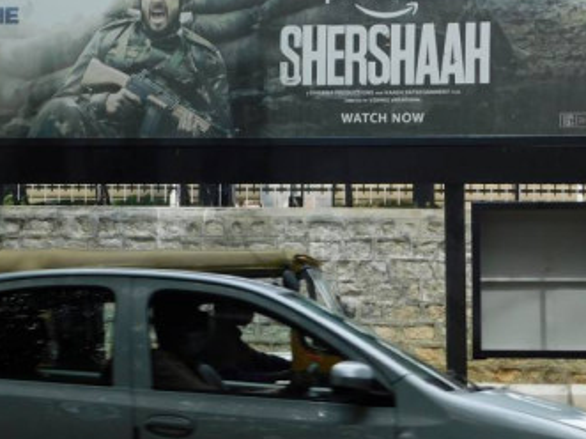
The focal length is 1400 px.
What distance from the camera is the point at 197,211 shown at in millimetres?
15690

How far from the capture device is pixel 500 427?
602cm

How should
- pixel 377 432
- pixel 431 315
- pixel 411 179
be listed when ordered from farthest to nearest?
1. pixel 431 315
2. pixel 411 179
3. pixel 377 432

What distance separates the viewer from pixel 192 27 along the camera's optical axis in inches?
478

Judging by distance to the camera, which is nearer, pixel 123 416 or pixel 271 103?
pixel 123 416

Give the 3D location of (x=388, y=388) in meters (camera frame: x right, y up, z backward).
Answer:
(0.41, -0.73, -6.12)

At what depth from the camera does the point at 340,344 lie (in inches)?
246

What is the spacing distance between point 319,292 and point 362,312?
5.69 metres

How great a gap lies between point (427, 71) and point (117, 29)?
8.89 ft

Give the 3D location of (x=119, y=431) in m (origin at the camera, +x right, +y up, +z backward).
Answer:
(-0.75, -0.91, -6.08)

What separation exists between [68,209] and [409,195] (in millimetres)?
3884

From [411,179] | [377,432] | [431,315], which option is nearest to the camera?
[377,432]

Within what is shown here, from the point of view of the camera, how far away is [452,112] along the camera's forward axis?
1196 centimetres

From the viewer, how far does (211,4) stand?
12.1m

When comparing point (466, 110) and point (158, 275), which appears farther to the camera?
point (466, 110)

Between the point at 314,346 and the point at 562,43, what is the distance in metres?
6.31

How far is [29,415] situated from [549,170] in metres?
6.72

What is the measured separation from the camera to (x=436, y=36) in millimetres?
11948

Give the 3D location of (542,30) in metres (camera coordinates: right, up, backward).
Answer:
(2.12, 1.60, -11.94)

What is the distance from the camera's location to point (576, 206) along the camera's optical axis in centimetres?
1208

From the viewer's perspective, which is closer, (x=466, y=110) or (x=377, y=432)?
(x=377, y=432)

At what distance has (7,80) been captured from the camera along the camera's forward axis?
40.4 feet

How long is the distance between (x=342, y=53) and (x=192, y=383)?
6270 millimetres
